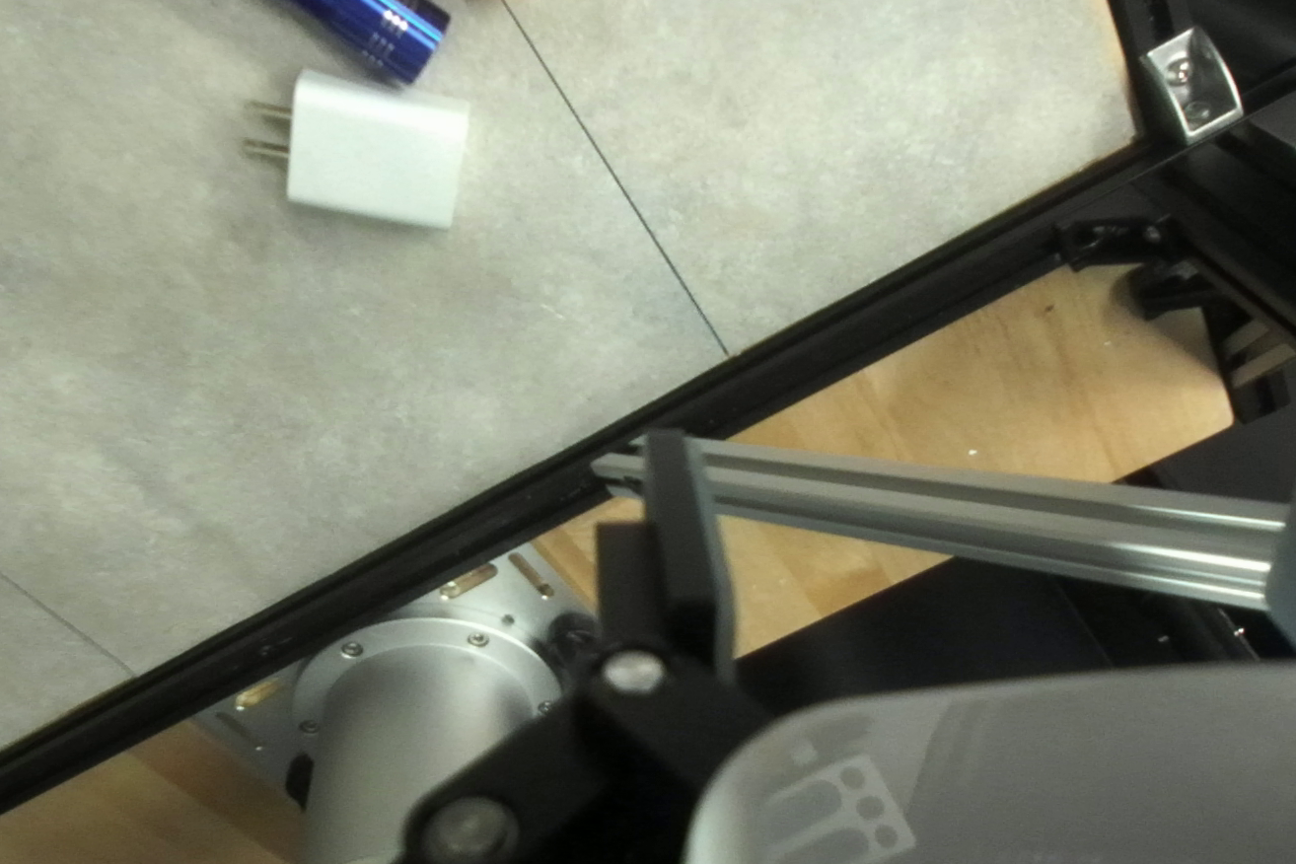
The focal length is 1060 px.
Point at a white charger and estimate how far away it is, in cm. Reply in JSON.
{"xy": [377, 137], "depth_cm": 32.2}
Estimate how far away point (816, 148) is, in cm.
36.1
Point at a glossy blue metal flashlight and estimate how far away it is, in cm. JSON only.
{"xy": [391, 0], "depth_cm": 30.7}
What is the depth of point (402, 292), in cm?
38.0
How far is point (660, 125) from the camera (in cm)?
35.3
